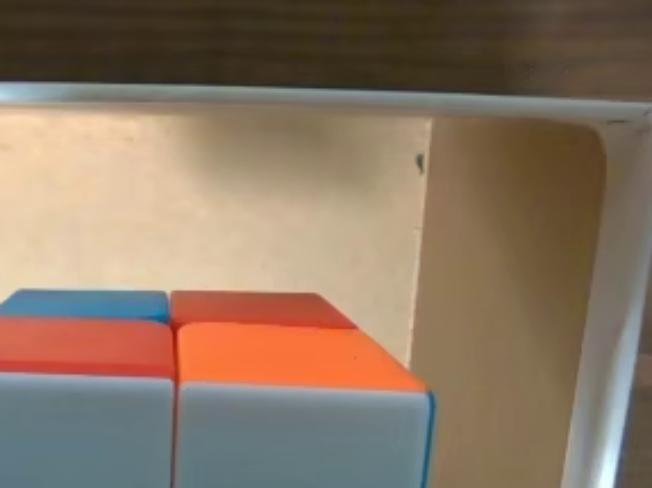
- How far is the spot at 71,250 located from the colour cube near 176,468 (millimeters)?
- 149 millimeters
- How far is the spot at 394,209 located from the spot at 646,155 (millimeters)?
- 102 millimeters
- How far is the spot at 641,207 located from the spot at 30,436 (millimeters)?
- 98 millimeters
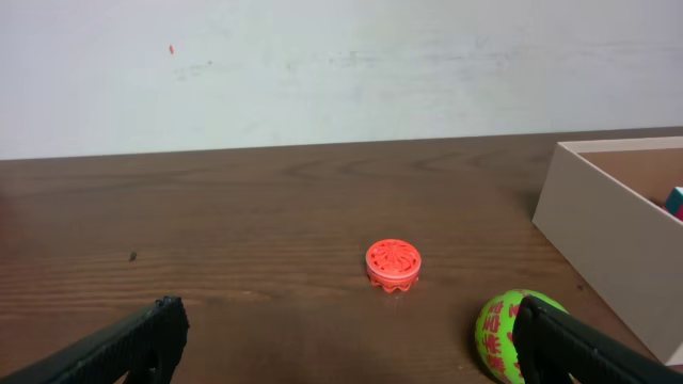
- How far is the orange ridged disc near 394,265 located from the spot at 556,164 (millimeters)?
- 202 millimeters
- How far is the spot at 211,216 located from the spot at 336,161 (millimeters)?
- 214 millimeters
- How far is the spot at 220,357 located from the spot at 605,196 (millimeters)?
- 345 millimeters
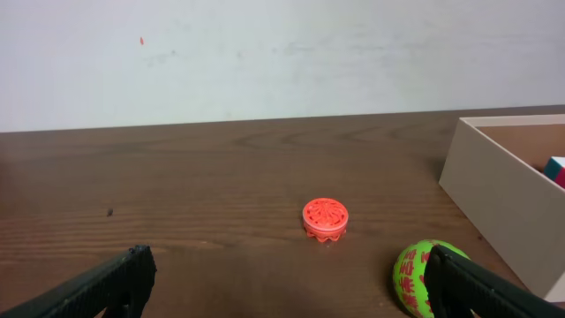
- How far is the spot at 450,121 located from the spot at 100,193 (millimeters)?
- 654 millimeters
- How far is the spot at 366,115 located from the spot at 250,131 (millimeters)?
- 260 millimeters
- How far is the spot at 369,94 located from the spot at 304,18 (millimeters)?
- 208 millimeters
